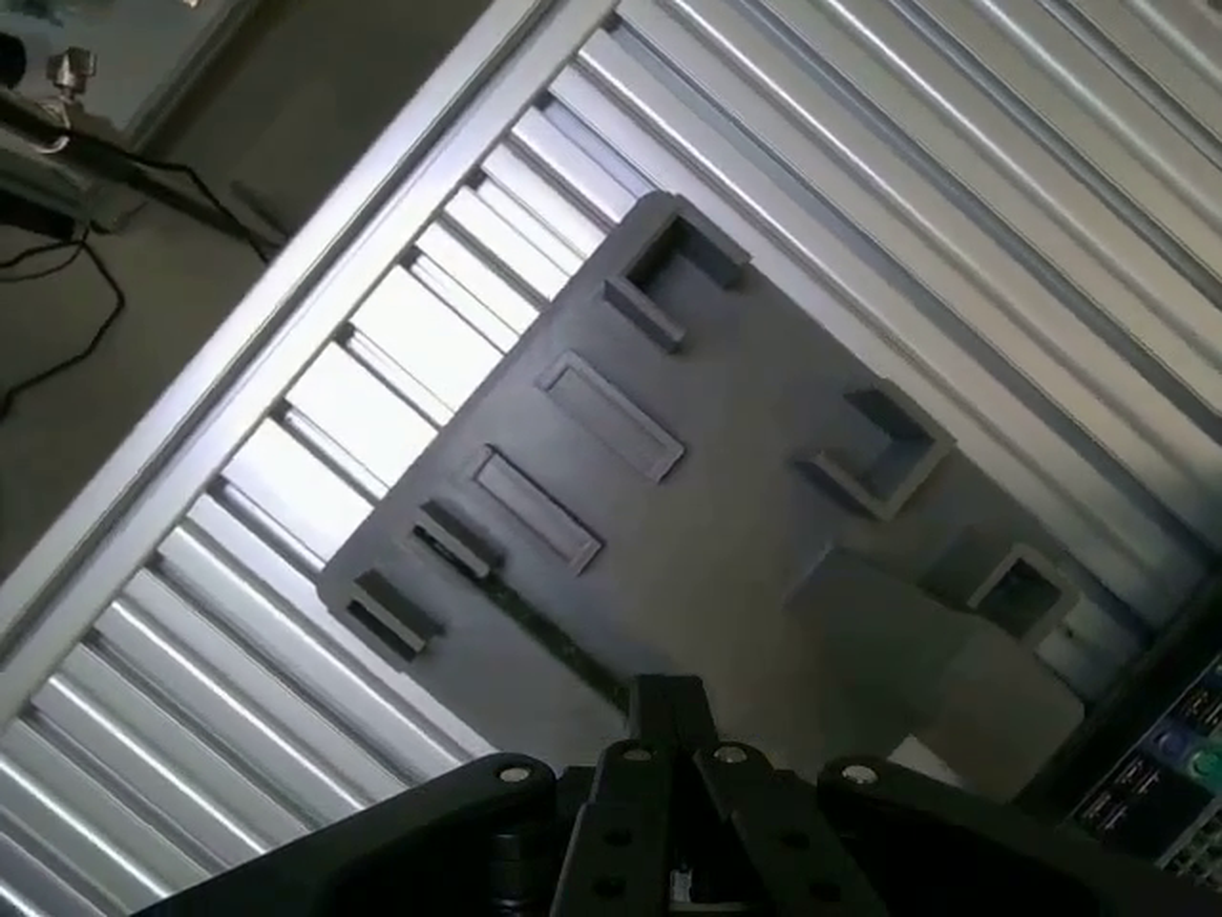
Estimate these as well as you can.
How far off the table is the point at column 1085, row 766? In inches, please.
It's 0.6 in up.
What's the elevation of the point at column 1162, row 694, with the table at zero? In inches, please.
Its height is 0.7 in.
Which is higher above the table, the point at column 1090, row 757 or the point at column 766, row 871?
The point at column 766, row 871 is higher.
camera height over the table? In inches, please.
The camera is at 11.7 in.
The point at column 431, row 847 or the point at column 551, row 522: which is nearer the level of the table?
It's the point at column 551, row 522.
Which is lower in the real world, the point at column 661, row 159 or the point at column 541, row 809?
It's the point at column 661, row 159.
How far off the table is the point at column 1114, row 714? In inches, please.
Its height is 0.6 in.
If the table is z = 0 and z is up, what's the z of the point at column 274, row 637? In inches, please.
Its height is 0.0 in.
